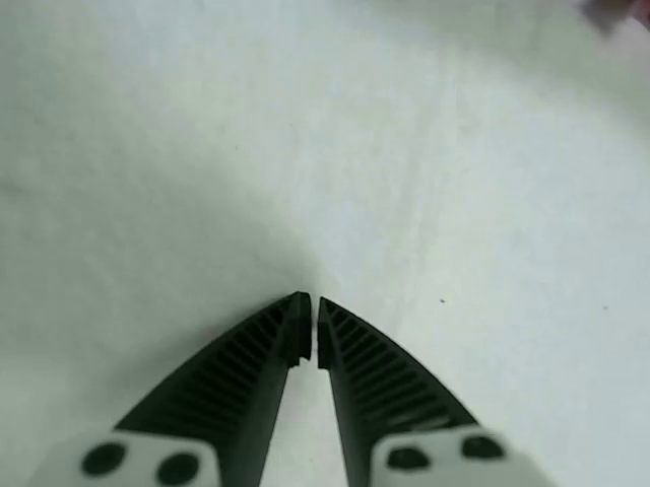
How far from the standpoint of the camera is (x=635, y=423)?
0.498 feet

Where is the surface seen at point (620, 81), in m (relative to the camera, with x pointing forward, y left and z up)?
(0.136, -0.085, 0.048)

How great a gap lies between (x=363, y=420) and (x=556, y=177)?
9.4cm

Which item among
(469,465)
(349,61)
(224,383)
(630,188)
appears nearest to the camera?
(469,465)

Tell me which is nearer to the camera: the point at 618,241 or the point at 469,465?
the point at 469,465

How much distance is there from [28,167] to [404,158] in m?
0.090

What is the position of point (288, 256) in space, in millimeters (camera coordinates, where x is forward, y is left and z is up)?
(120, 12, -3)

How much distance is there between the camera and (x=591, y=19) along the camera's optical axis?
0.131 meters

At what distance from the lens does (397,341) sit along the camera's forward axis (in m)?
0.127

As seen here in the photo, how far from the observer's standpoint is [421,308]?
13.0 cm

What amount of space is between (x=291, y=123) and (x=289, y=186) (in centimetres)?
1.6

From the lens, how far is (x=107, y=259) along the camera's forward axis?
110mm

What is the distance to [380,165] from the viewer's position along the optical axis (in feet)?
0.401

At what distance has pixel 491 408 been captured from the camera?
138 mm

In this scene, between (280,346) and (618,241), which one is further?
(618,241)

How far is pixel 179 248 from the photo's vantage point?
4.45 inches

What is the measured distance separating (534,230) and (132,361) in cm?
11.6

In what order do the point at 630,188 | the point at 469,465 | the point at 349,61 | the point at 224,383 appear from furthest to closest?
the point at 630,188, the point at 349,61, the point at 224,383, the point at 469,465

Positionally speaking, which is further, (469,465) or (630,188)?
(630,188)

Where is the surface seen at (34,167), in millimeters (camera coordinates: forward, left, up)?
(104, 68, 17)

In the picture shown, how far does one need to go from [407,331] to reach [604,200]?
7.3 centimetres

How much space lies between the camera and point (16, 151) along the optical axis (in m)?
0.103

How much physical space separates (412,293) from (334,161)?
4.3cm
